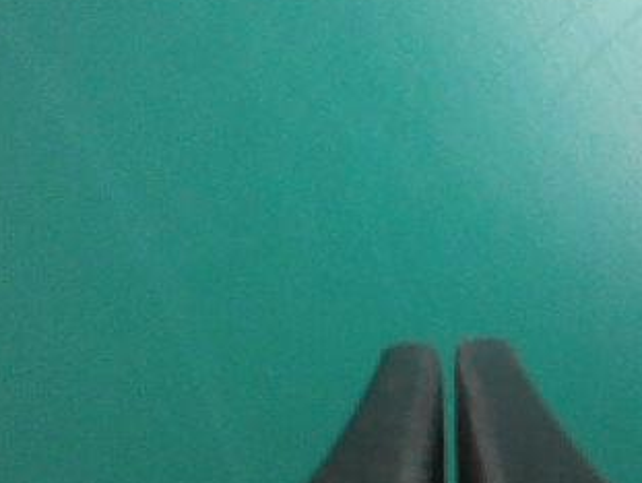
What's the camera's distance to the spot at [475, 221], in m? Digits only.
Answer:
0.285
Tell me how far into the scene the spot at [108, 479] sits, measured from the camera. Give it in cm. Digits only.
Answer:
32.5
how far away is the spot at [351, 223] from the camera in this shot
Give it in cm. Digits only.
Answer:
29.9
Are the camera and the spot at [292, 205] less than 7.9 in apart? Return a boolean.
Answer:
False
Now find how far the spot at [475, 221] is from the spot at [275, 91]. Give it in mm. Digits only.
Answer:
74
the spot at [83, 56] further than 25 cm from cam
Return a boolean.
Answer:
True
